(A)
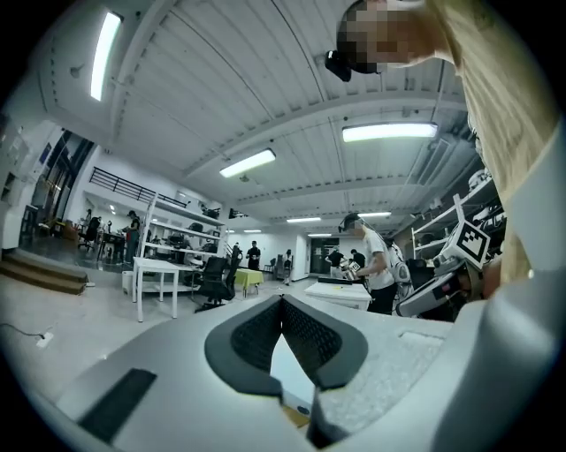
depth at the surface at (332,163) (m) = 2.65
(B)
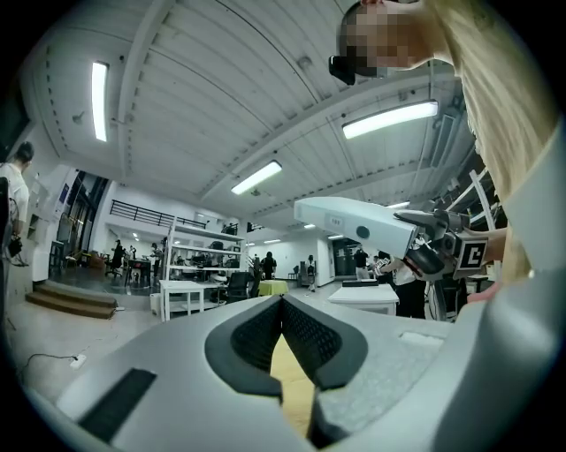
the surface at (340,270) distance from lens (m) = 5.97
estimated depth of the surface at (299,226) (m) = 5.82
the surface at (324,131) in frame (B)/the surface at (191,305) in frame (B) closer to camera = surface at (324,131) in frame (B)
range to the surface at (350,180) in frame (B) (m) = 3.12
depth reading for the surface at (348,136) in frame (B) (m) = 1.50
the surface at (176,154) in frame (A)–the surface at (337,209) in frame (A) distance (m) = 5.41
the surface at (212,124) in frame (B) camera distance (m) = 1.62
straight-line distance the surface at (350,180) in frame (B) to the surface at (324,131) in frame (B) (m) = 1.67
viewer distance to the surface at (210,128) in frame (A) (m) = 1.87
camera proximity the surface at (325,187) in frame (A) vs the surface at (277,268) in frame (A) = surface at (325,187) in frame (A)
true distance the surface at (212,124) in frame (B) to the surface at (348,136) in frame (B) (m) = 2.03
